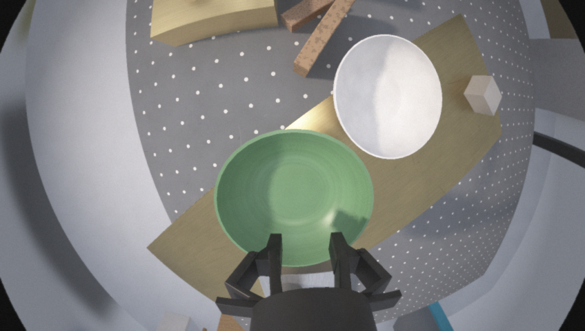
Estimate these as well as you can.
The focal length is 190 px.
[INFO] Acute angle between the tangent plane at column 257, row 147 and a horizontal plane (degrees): 59
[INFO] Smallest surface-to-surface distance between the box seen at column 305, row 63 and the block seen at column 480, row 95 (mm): 184
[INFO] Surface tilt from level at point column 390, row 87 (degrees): 0
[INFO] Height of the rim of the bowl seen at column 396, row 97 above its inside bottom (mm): 41
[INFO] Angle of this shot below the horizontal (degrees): 70
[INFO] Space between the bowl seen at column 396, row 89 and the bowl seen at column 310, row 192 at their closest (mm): 6
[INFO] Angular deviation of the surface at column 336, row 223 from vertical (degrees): 41
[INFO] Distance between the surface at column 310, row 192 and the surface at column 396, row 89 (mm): 147
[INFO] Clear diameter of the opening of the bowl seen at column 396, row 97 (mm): 106
